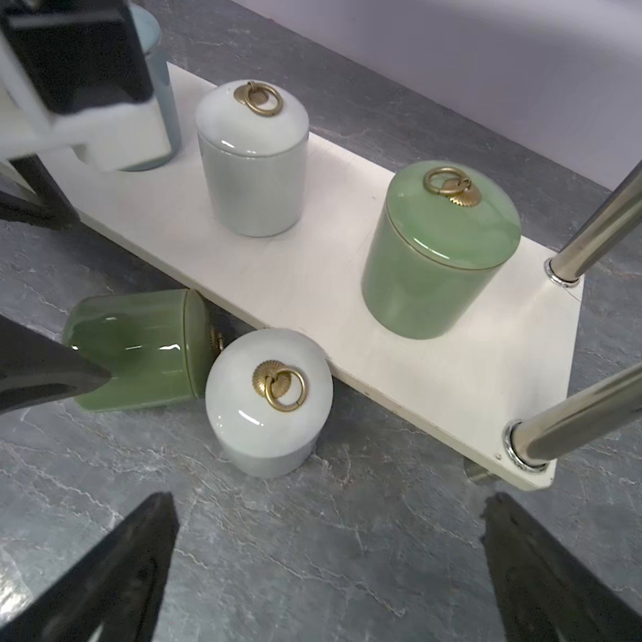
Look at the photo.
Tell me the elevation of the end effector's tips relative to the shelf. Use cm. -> 11.7 cm
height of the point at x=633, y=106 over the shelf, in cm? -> 1.8 cm
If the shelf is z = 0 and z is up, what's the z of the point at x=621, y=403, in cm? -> 8.6 cm
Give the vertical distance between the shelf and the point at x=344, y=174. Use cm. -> 0.0 cm
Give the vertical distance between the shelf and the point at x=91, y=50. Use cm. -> 16.9 cm
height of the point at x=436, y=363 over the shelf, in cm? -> 0.0 cm
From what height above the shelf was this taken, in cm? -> 22.4 cm
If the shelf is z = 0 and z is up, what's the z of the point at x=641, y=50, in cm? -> 6.6 cm
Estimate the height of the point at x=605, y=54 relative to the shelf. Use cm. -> 5.1 cm
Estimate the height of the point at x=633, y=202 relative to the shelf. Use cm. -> 7.6 cm
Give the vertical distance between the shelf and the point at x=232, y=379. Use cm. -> 2.4 cm
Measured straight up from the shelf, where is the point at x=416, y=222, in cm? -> 8.7 cm
